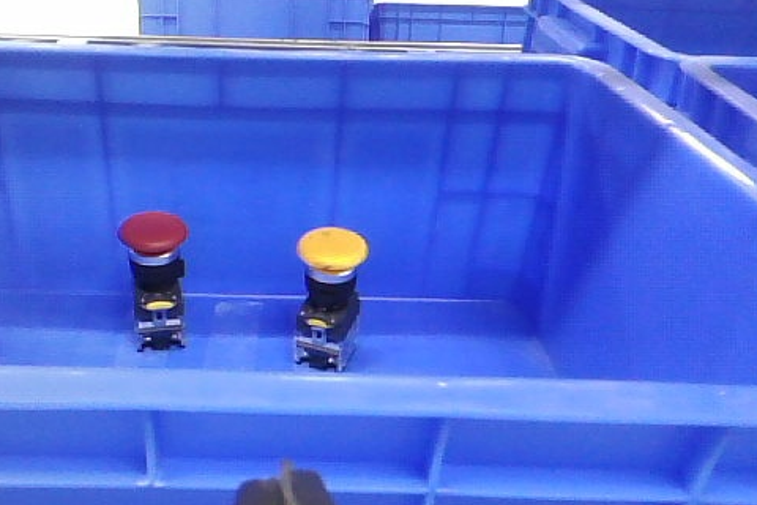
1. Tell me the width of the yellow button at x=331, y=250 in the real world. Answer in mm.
38 millimetres.
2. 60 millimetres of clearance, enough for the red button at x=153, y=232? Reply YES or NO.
YES.
